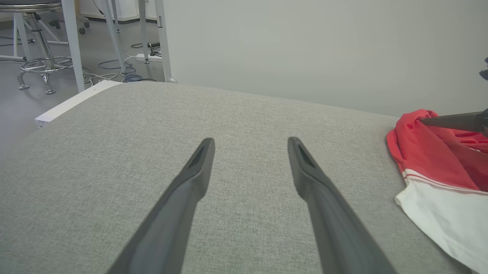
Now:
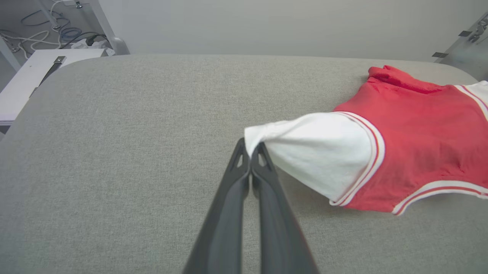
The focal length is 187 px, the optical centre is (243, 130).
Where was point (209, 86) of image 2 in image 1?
[248, 110]
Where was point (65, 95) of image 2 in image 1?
[121, 97]
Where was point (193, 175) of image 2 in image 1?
[220, 176]
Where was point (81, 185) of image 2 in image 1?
[106, 162]
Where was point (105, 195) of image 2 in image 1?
[126, 175]
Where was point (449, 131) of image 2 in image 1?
out of view
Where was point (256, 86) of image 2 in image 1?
[293, 117]
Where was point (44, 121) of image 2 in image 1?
[95, 110]
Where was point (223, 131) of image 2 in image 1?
[257, 144]
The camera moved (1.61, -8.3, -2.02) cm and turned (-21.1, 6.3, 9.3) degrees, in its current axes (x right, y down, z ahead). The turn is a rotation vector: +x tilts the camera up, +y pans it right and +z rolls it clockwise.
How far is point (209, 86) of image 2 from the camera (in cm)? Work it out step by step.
Same point in image 1: (248, 110)
Lens distortion: small
Corrected for the turn = (248, 110) rotated by (21.1, -6.3, -9.3) degrees = (217, 35)
Disparity in y = 35 - 86 = -51 px
Pixels from centre = 35 - 130 = -95 px
Depth = (focal length * move down - pixels from centre * move ahead) / disparity = (187 * (-8.3) - (-95) * (-2.02)) / (-51) = (-1552.1 - 191.9) / (-51) = -1744 / (-51) = 34.2 cm
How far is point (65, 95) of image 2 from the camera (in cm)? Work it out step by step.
Same point in image 1: (121, 97)
Lens distortion: too large to triangulate
Depth by eye ≈ 31.3 cm
